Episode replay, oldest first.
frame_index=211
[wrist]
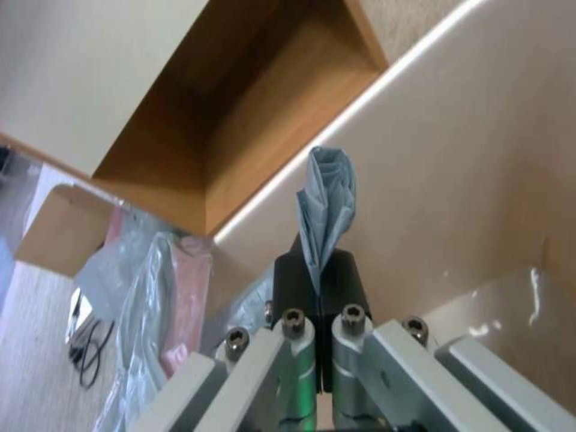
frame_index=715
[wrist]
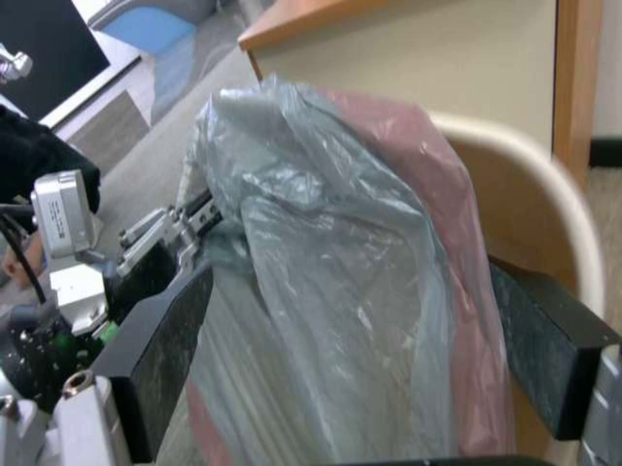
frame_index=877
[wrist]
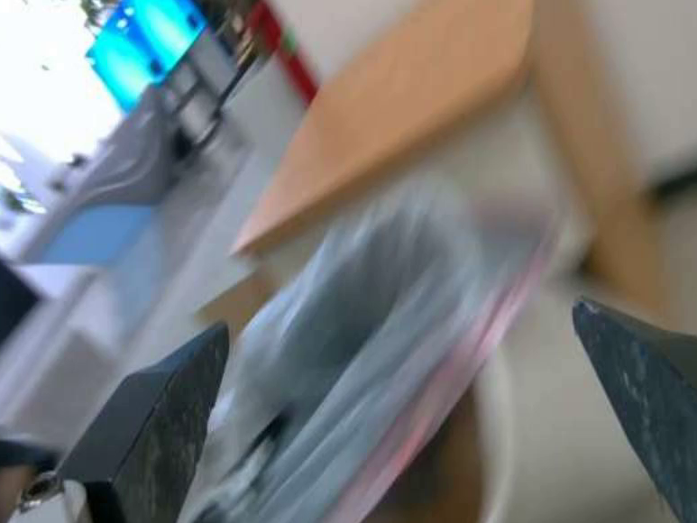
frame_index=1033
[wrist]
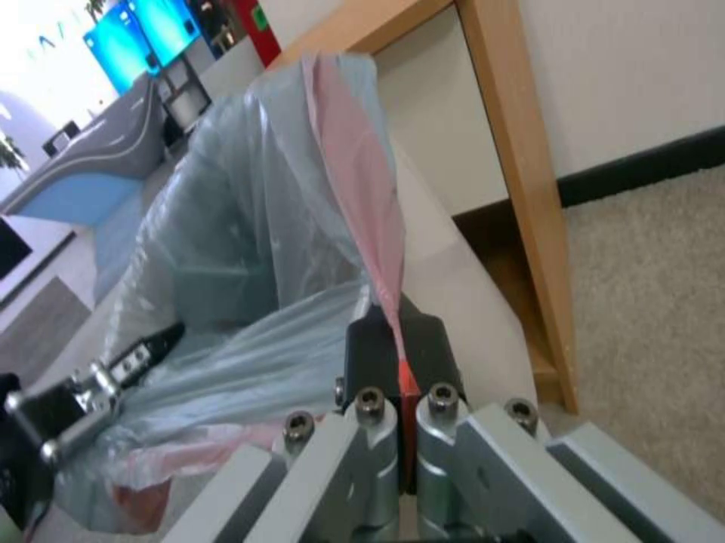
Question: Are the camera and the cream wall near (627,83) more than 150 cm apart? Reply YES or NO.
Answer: NO.

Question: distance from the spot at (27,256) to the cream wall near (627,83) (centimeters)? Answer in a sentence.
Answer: It's about 581.5 cm.

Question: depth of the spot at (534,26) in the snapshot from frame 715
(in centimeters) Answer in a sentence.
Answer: I'd estimate 27.2 cm.

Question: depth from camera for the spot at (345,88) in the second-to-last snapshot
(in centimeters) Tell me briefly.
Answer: Around 63.3 cm.

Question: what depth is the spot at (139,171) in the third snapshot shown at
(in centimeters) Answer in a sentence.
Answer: That's 484.9 cm.

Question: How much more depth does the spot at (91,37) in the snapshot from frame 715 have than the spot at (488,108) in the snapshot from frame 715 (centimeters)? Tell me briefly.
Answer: Close to 413.6 cm.

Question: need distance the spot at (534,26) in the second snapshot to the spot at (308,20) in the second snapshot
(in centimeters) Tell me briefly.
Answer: approx 22.7 cm

